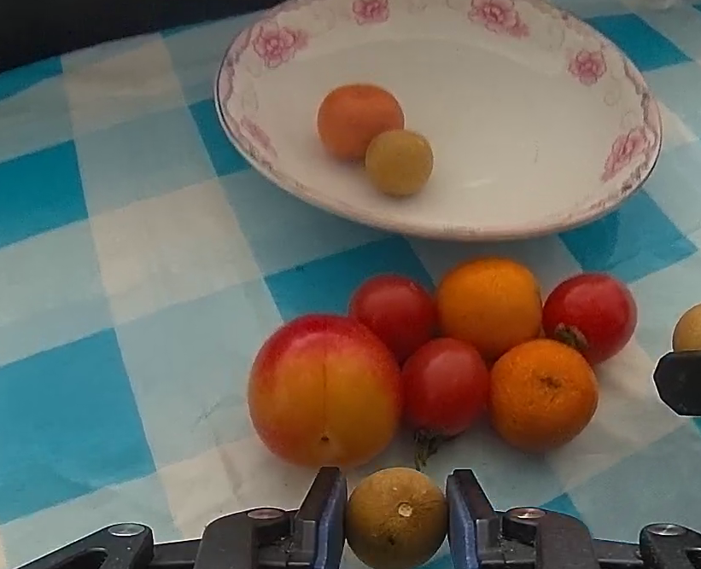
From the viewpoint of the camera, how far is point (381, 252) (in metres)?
0.234

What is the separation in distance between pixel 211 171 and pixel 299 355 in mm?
123

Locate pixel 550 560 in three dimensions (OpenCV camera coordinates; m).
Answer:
(0.029, 0.041, 0.085)

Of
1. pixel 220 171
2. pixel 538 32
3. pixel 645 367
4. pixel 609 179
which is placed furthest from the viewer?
pixel 538 32

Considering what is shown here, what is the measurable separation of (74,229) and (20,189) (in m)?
0.042

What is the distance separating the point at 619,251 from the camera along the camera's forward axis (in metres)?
0.236

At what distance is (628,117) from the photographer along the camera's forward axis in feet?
0.806

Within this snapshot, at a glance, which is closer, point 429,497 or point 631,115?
point 429,497

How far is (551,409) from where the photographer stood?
171mm

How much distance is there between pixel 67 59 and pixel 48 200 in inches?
4.24

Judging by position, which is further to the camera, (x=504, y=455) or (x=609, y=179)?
(x=609, y=179)

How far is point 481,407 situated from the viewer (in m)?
0.179

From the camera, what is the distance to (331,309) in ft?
0.713

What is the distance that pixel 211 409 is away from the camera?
193 millimetres

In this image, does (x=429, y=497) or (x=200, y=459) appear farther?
(x=200, y=459)

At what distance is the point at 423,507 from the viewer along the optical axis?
13.5cm

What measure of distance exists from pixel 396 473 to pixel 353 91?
0.502 feet

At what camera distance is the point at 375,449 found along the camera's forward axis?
0.553 ft

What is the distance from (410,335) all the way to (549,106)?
0.147 m

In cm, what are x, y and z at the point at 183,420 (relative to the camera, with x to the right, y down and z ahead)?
(-5.2, 4.1, 19.0)

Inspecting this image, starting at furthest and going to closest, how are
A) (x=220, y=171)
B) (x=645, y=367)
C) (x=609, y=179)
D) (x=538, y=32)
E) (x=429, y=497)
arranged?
1. (x=538, y=32)
2. (x=220, y=171)
3. (x=609, y=179)
4. (x=645, y=367)
5. (x=429, y=497)

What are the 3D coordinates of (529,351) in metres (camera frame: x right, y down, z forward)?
(0.052, 0.019, 0.180)

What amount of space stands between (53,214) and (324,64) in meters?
0.138
